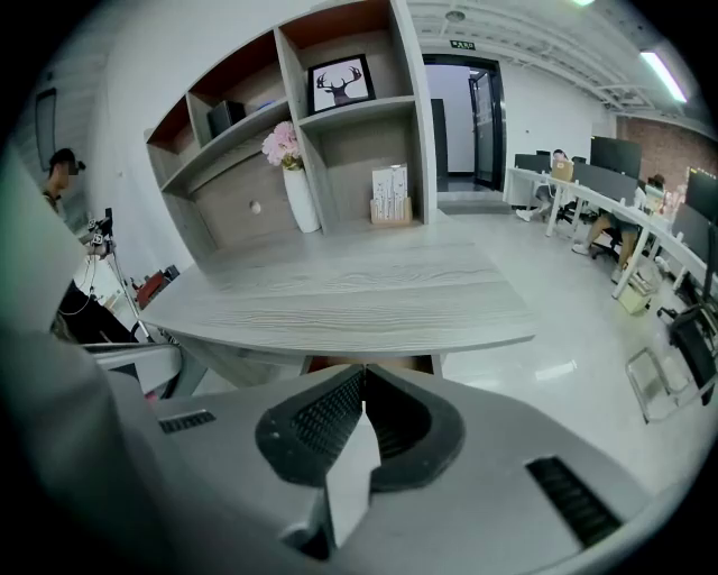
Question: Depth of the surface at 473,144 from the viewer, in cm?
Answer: Roughly 257.3 centimeters from the viewpoint.

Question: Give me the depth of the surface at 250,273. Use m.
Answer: Its depth is about 0.338 meters.

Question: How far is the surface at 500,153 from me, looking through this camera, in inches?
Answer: It's about 78.9 inches away.

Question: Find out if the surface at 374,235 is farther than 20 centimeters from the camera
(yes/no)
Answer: Yes.

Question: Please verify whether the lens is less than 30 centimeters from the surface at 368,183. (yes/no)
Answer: No.

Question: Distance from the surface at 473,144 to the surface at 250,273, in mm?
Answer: Around 4451 millimeters.

